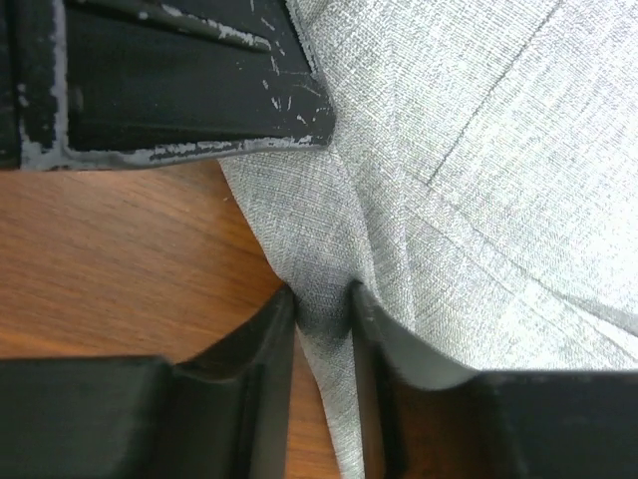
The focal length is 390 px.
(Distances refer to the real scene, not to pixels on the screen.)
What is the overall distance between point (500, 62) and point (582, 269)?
9.4 cm

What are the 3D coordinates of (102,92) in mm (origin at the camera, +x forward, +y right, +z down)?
(63, -36, -25)

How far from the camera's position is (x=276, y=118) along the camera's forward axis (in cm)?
9.5

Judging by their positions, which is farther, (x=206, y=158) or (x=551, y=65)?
(x=551, y=65)

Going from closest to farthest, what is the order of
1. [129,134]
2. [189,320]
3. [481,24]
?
[129,134] < [481,24] < [189,320]

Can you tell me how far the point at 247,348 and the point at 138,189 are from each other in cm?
7.4

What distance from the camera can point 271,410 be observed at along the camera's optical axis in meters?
0.082

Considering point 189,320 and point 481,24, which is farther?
point 189,320

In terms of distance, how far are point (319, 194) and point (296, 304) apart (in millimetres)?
43

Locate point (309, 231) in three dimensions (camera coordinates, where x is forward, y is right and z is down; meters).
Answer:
(0.135, -0.006, -0.005)

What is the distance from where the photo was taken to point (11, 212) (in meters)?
0.123

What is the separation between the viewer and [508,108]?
0.439 feet

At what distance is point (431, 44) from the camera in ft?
0.395

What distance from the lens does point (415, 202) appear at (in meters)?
0.140

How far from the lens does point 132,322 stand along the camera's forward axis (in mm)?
145

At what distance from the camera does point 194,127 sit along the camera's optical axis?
7.8 centimetres

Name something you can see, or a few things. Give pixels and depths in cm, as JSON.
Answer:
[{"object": "napkin", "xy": [469, 160], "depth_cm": 13.8}]

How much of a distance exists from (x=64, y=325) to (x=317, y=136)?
11.5 cm
